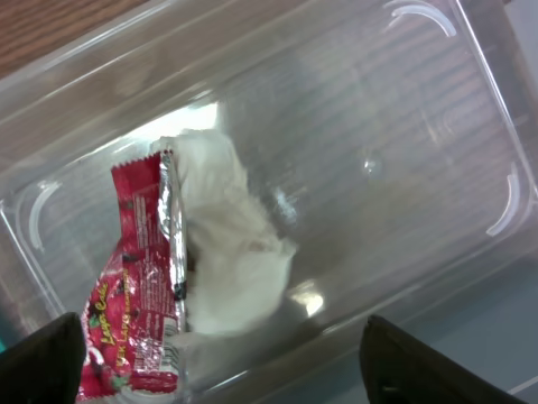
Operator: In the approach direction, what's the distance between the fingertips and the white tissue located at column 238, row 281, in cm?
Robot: 7.3 centimetres
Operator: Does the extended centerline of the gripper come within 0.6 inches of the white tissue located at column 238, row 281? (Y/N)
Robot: N
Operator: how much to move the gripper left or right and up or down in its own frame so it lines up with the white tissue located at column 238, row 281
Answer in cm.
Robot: right: 0.8 centimetres / down: 3.8 centimetres
